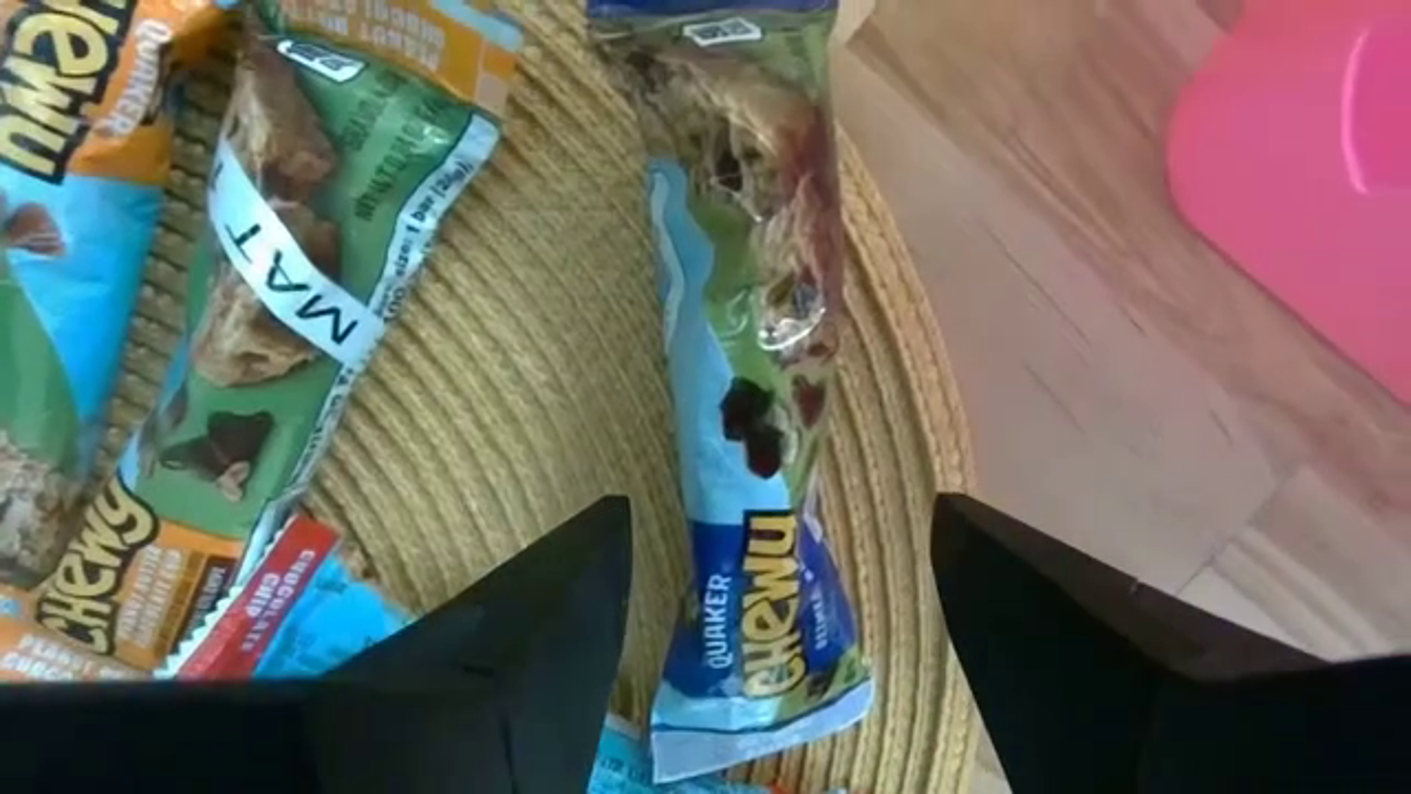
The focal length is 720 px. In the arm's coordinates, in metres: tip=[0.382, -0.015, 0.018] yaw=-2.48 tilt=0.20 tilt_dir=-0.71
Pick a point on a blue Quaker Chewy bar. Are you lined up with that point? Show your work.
Blue Quaker Chewy bar: pixel (752, 440)
Spot straight below the gripper: (784, 514)
Error right in the picture ≈ -0.005 m
Error up in the picture ≈ 0.011 m
Picture right, in the arm's axes = (cos(yaw), sin(yaw)) = (cos(-2.48), sin(-2.48)) = (-0.789, -0.614)
Picture up, in the arm's axes = (-sin(yaw), cos(yaw)) = (0.614, -0.789)
Move = error right · picture right + error up · picture up = -0.005 · (-0.789, -0.614) + 0.011 · (0.614, -0.789) = (0.011, -0.006) m
Goal = tip + move = (0.382, -0.015) + (0.011, -0.006) = (0.393, -0.021) m
Length of the move = √(0.011² + (-0.006)²) = 0.013 m
Lined up (within 0.02 m)? 0.013 < 0.02, so yes
